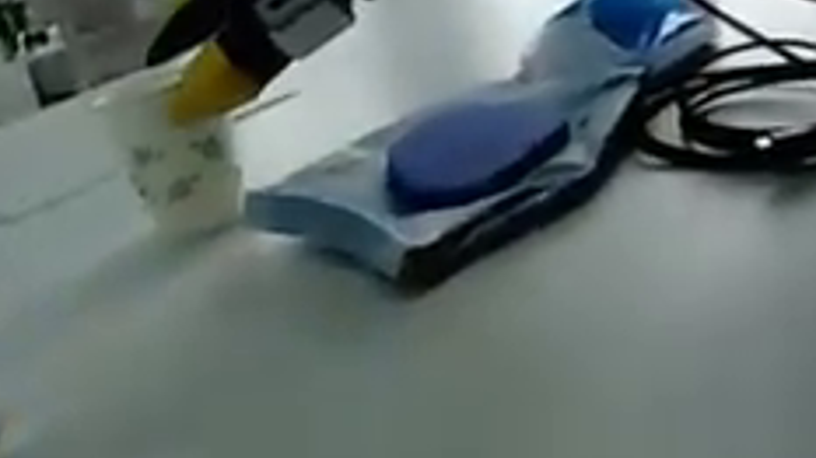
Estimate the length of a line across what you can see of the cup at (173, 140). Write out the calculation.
True size ~ 8.6 cm
Edges: (141, 76), (216, 226)
Size in the image = sqrt((216 - 141)**2 + (226 - 76)**2) = 168 px
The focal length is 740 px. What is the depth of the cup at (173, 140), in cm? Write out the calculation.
Distance = focal length * true size / size in the image = 740 * 8.6 / 168 = 37.9 cm
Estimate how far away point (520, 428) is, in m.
0.185
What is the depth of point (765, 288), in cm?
20.3
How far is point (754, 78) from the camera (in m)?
0.362
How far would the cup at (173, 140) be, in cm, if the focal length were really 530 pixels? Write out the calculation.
Distance = focal length * true size / size in the image = 530 * 8.6 / 168 = 27.1 cm
